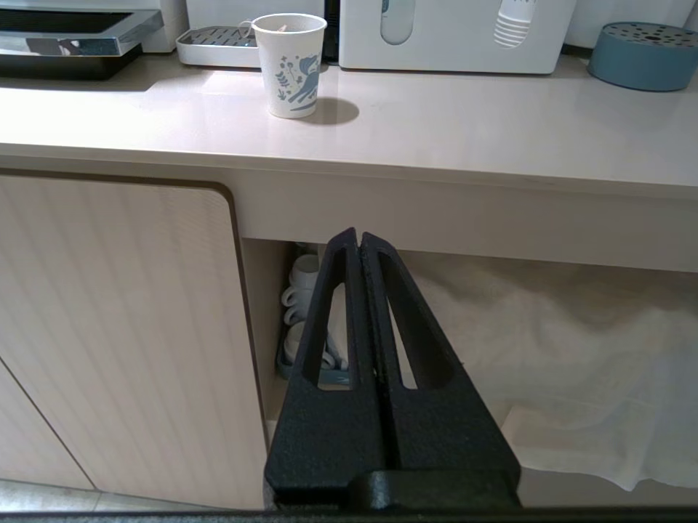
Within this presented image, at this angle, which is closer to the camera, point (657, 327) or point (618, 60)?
point (618, 60)

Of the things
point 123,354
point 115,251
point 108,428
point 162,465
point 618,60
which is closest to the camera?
point 115,251

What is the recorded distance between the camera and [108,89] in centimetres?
54.8

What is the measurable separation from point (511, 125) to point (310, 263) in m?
0.399

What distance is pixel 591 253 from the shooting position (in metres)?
0.489

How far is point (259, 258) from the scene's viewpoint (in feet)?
2.016

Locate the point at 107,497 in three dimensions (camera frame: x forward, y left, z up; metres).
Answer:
(1.008, 0.542, -0.529)

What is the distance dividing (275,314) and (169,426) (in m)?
0.268

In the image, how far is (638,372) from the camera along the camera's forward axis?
0.714m

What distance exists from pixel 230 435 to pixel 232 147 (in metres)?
0.531

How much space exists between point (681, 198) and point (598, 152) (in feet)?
0.262

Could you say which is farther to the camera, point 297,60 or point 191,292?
point 191,292

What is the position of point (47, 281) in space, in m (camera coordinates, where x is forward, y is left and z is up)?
(0.564, 0.379, -0.025)

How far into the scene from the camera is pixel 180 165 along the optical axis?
0.447 metres

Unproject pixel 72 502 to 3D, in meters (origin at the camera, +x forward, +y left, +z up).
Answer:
(0.988, 0.611, -0.532)

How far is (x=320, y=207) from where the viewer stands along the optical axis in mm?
476

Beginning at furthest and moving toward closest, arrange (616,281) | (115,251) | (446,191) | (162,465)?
(162,465), (616,281), (115,251), (446,191)

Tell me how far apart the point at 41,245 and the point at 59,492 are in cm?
78.1

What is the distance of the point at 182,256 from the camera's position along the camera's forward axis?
0.517 meters

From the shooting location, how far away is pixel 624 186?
0.433 m

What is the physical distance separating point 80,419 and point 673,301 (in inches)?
38.17

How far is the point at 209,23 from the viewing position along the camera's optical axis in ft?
2.140

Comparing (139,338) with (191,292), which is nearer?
(191,292)
